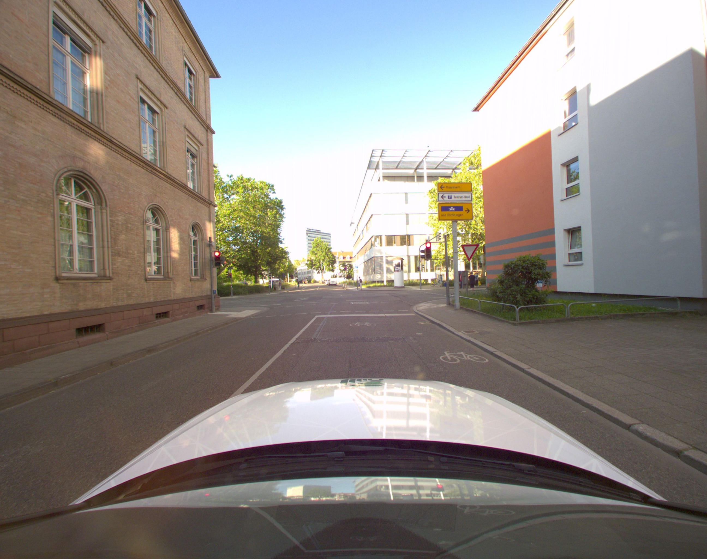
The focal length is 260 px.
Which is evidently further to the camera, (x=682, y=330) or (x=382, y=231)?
(x=382, y=231)

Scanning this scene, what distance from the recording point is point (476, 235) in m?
36.7

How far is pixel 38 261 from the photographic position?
596 cm

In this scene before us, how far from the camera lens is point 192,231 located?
13.4 meters

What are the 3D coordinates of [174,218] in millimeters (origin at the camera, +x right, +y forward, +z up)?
(-7879, 11357, 2523)

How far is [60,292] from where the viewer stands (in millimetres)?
6455

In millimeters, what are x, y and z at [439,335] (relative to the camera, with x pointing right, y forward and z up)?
(2209, 7235, -1540)

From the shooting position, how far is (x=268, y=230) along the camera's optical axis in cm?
3214

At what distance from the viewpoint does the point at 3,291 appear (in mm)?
5323

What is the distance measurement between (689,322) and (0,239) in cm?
1540

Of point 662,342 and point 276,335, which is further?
point 276,335

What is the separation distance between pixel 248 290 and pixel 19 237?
30593mm

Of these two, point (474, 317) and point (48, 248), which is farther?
point (474, 317)

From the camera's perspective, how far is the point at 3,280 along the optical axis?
5.32 m

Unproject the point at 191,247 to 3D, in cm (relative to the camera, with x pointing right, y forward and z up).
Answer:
(-823, 1307, 149)

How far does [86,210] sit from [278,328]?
6.48m

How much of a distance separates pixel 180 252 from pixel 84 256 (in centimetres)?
417

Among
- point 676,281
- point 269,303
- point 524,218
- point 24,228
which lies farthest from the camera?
point 269,303

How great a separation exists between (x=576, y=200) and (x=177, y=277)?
55.4 ft

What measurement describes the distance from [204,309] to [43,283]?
7648mm

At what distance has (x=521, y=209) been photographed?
1380 cm

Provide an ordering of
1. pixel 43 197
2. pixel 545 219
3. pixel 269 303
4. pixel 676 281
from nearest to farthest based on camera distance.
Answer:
pixel 43 197 → pixel 676 281 → pixel 545 219 → pixel 269 303

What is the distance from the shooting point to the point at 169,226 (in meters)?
10.9
